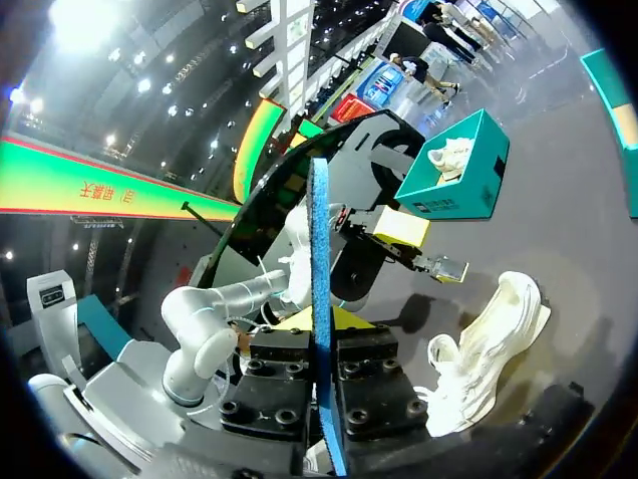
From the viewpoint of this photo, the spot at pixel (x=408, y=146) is 2754 millimetres away.
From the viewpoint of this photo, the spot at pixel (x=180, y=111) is 3656 millimetres away.
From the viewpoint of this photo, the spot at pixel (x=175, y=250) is 5579 millimetres away.
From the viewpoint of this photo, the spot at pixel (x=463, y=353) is 224 millimetres away.
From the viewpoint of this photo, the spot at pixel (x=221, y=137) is 5415 millimetres away.
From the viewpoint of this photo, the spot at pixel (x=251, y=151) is 5914 millimetres away.
